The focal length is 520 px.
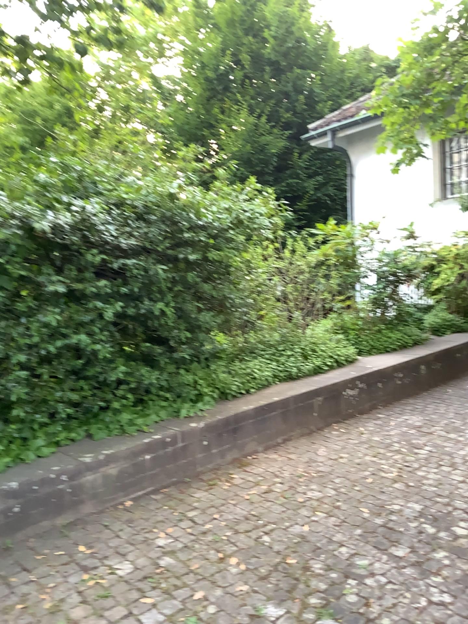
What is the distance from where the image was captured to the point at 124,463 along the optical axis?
3.36 metres

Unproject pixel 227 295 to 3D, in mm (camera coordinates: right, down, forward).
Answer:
(-67, -123, 4188)

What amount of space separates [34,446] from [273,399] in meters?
1.92

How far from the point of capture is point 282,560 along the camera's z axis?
2.63 meters

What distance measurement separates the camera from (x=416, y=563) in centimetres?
258

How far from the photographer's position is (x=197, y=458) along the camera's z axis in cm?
379

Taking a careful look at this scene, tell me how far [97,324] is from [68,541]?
1362 mm

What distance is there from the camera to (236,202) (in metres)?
3.90

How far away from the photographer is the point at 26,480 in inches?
117

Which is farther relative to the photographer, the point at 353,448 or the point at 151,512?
the point at 353,448

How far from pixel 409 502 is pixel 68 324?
97.1 inches

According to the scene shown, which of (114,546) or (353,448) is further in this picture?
(353,448)

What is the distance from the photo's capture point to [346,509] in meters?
3.18

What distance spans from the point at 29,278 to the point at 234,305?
165cm

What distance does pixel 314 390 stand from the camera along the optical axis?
466 centimetres

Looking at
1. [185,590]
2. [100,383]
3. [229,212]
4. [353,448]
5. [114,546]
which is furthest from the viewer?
[353,448]

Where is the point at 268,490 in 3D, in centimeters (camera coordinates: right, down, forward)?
(22, 120, 347)

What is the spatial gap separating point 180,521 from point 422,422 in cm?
267

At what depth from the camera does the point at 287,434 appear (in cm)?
448

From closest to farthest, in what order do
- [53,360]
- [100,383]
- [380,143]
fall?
[53,360], [100,383], [380,143]

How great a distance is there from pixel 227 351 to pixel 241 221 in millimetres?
1114

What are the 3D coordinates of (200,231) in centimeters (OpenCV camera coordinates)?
(-26, -58, 386)

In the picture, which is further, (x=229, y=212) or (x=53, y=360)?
(x=229, y=212)
